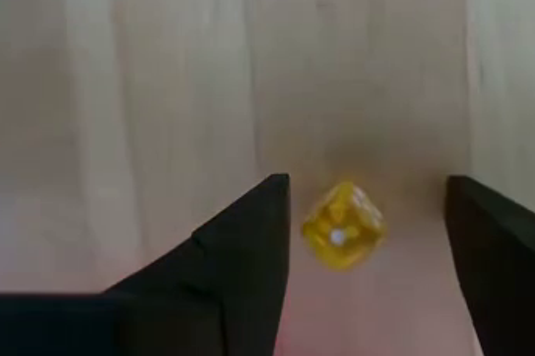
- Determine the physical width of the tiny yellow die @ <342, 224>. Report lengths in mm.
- 17mm
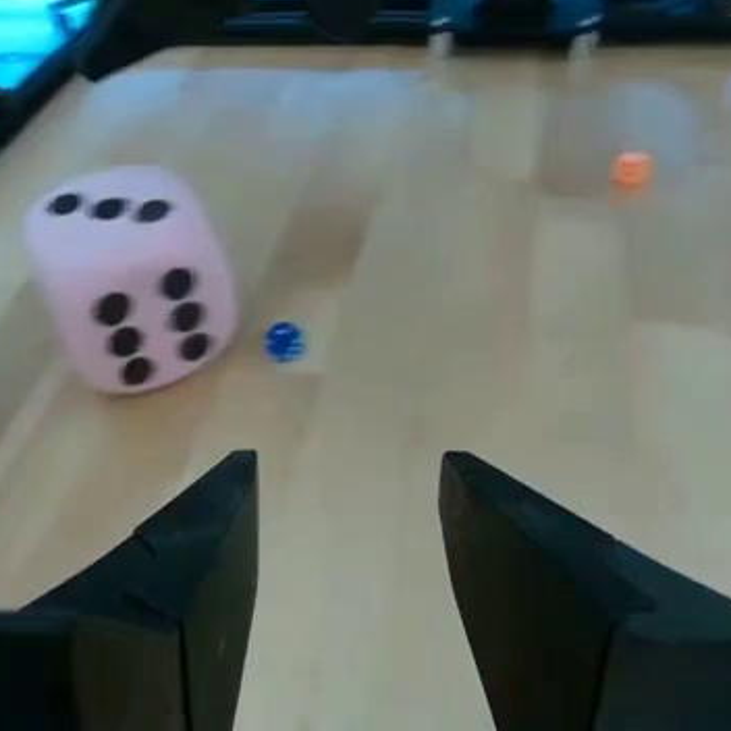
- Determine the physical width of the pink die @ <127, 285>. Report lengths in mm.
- 77mm
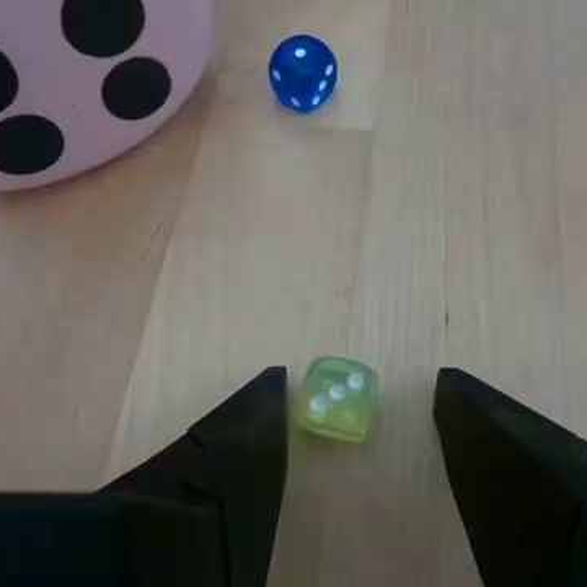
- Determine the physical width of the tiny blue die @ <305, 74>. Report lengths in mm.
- 18mm
